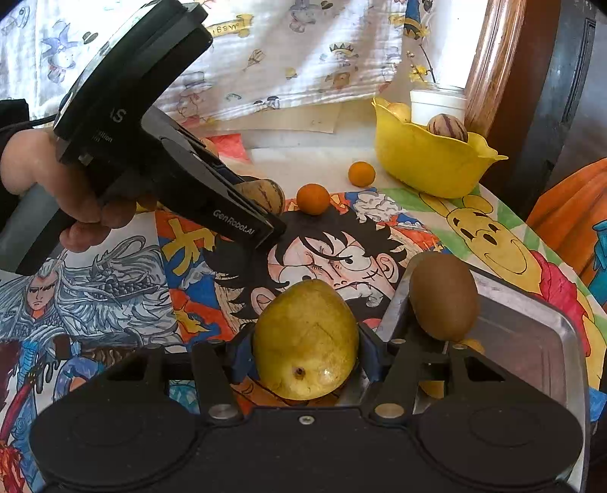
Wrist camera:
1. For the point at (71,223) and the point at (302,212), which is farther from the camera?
The point at (302,212)
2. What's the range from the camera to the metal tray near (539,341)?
7.3 inches
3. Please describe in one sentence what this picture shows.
A black gripper holds a yellow-green fruit above a table with a colourful illustrated covering, a metal tray holding a brown oval item, a yellow bowl and small orange fruits, while a hand holds a black device at the left.
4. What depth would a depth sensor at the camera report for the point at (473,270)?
9.3 inches
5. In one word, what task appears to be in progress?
Grasping
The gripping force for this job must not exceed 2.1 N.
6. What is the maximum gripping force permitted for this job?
2.1 N
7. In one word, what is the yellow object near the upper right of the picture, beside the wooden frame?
Bowl
